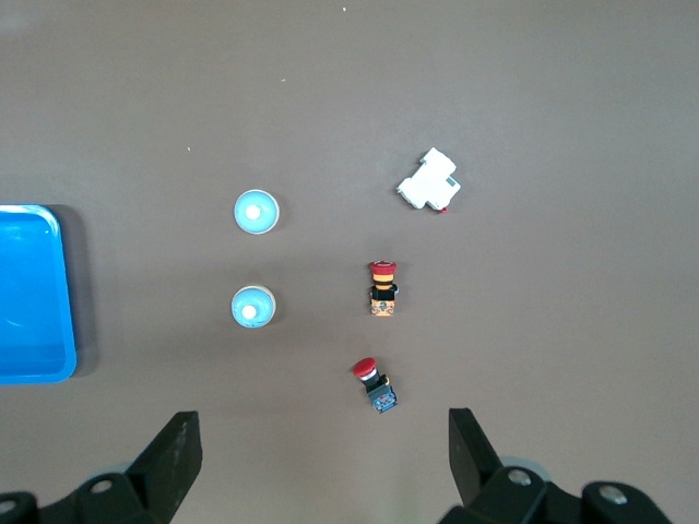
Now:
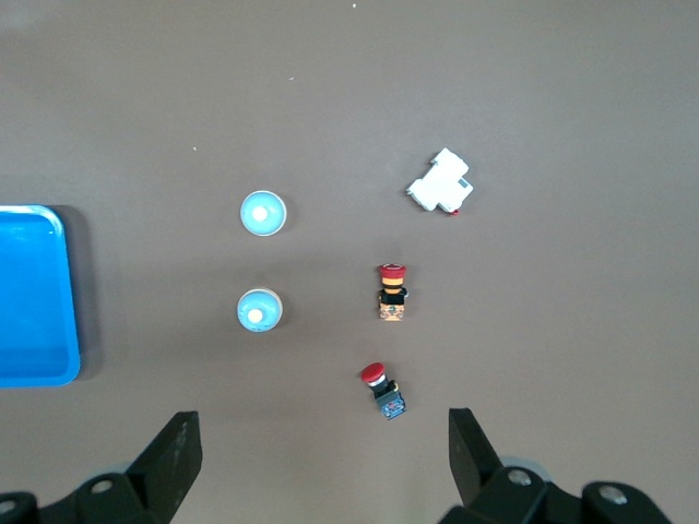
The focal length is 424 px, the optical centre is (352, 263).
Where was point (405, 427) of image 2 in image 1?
[397, 420]
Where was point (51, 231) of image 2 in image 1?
[48, 231]
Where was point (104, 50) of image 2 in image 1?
[99, 53]
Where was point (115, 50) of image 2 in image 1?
[110, 53]
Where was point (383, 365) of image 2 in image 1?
[375, 359]
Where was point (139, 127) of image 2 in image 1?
[134, 127]
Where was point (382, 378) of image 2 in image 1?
[374, 372]
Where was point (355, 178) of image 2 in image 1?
[346, 177]
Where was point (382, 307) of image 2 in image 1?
[373, 303]
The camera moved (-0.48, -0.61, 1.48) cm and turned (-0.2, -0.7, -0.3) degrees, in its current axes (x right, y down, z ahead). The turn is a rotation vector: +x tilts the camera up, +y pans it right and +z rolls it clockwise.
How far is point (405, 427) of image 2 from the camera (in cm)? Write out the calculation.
Match in image 1: (397, 420)
Lens distortion: small
With the camera's turn undone = (397, 420) rotated by (0.2, 0.7, 0.3) degrees = (401, 419)
Disparity in y = 419 − 427 = -8 px, too small to triangulate
Estimated depth ≈ 65.5 cm
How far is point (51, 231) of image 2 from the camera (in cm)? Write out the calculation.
Match in image 1: (48, 231)
Lens distortion: small
With the camera's turn undone = (48, 231) rotated by (0.2, 0.7, 0.3) degrees = (56, 228)
Disparity in x = 56 − 51 = 5 px, too small to triangulate
Estimated depth ≈ 60.9 cm
